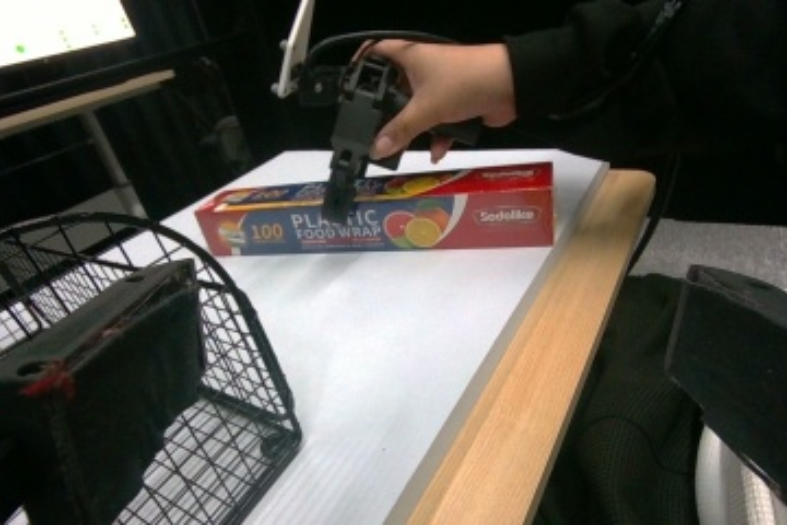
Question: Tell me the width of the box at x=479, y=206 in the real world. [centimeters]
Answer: 6.6 cm

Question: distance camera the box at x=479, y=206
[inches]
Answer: 15.0 in

